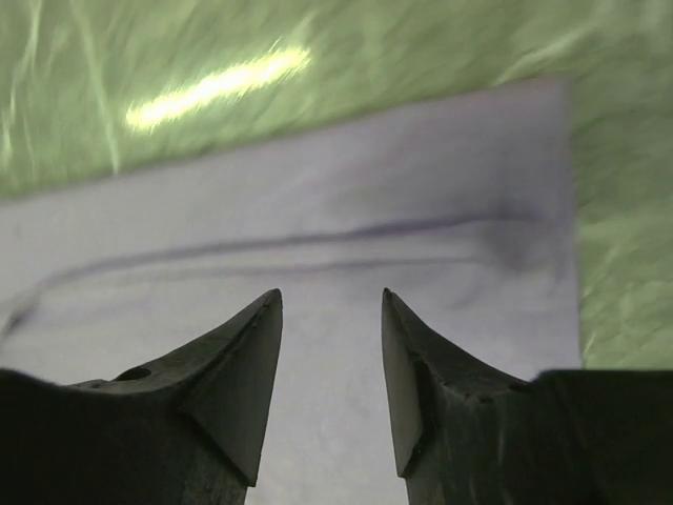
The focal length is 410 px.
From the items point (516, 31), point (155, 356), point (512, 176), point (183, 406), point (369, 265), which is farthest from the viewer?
point (155, 356)

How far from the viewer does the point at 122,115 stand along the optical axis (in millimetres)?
185

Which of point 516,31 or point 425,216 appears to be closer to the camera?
point 516,31

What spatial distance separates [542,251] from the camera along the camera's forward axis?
0.178 metres

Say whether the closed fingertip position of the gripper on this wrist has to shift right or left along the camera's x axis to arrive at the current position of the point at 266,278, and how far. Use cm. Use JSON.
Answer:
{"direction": "left", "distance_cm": 3.4}

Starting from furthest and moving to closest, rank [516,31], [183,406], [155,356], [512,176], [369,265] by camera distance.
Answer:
1. [155,356]
2. [369,265]
3. [512,176]
4. [516,31]
5. [183,406]

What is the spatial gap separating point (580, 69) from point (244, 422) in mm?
159

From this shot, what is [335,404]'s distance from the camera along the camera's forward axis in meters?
0.239

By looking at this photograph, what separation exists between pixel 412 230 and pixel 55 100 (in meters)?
0.174

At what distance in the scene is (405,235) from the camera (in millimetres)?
186

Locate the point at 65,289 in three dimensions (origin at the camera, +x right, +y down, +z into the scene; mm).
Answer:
(-163, 23, 238)

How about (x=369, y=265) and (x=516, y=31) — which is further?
(x=369, y=265)

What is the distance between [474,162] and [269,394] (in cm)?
11.7

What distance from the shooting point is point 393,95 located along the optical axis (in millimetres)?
161

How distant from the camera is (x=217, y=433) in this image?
0.254ft

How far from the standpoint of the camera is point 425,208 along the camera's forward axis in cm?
17.9

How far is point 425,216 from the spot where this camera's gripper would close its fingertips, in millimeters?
61

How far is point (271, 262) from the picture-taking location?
0.204 m

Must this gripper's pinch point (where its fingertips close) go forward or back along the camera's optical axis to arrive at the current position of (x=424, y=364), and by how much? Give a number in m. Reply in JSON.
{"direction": "back", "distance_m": 0.067}

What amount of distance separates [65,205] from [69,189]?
1.0 centimetres

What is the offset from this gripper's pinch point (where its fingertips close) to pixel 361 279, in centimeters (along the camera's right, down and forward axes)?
(1.3, -0.4, 5.1)

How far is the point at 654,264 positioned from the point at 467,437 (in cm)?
16.8

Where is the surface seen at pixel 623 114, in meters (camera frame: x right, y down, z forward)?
(0.102, -0.050, 0.150)

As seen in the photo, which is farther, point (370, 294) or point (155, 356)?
point (155, 356)

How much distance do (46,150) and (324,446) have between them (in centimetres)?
22.4

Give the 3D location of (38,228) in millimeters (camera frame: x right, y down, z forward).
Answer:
(-166, -12, 222)

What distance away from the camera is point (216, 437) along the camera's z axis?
77 millimetres
